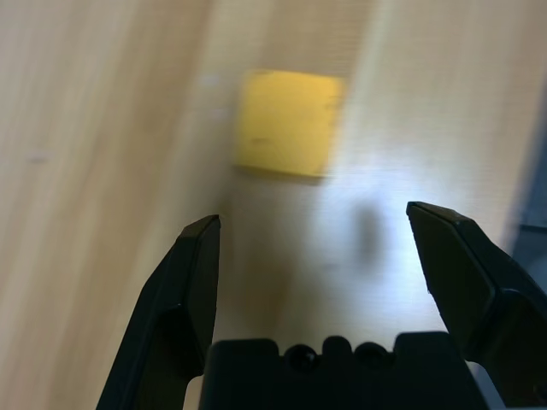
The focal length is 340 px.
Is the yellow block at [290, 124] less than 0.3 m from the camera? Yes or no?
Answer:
Yes.
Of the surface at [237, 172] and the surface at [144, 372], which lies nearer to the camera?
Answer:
The surface at [144, 372].
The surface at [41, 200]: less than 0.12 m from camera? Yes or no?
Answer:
No.
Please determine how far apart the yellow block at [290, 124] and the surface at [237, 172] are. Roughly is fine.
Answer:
0.04 m.
